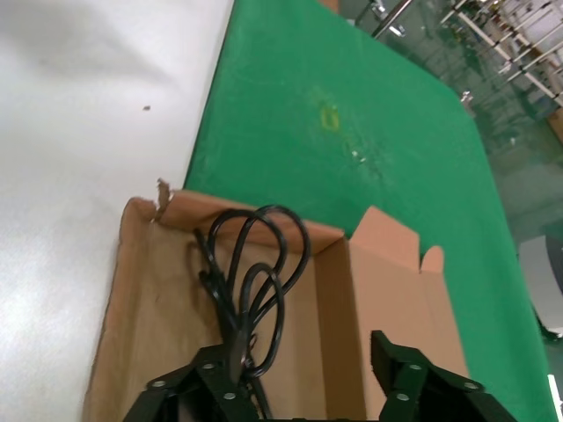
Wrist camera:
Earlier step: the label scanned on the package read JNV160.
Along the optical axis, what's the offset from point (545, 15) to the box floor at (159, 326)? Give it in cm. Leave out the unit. -310
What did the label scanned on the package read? JNV160
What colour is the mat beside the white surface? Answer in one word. Green
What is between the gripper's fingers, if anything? a looped cable
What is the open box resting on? It rests on a work surface that is partly white and partly covered by a mat.
